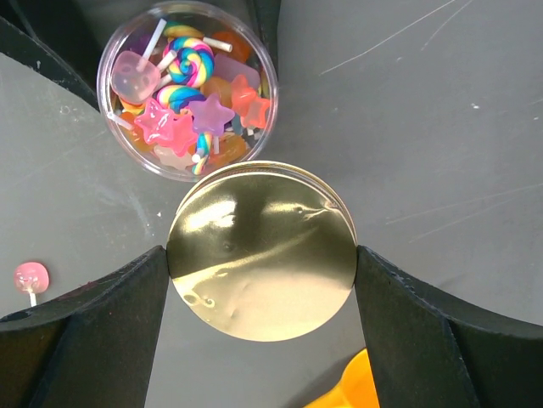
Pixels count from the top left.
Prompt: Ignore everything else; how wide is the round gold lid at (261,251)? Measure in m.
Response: Around 0.080 m across.

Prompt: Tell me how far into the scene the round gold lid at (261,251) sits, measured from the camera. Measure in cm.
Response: 13.6 cm from the camera.

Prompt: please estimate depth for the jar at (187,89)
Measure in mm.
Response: 159 mm from the camera.

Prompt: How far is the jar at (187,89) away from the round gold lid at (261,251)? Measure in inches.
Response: Close to 3.4 in.

